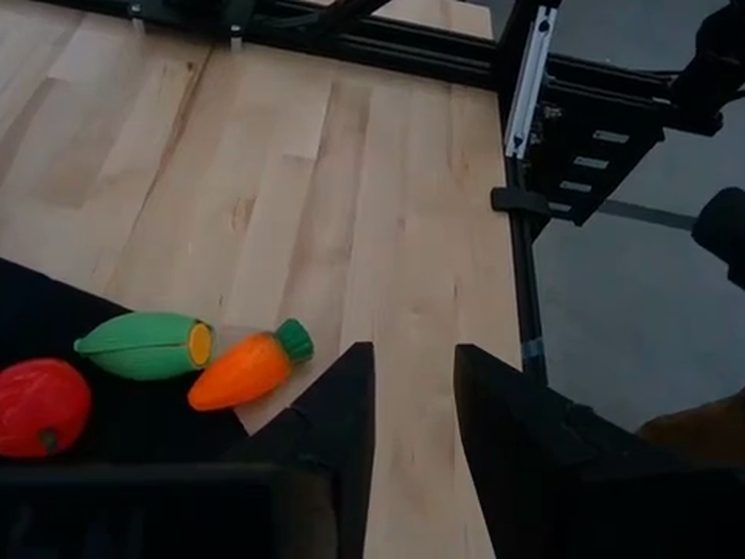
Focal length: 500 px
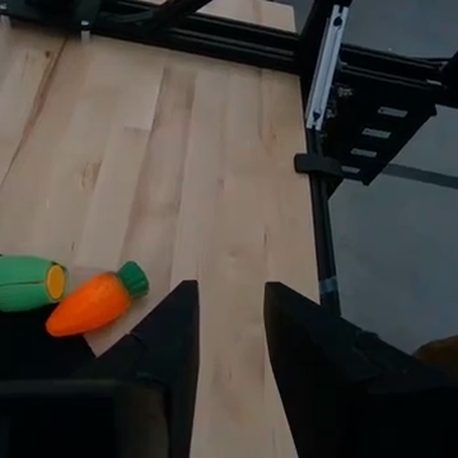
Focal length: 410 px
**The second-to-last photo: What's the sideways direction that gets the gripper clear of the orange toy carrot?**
right

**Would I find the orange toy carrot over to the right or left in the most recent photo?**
left

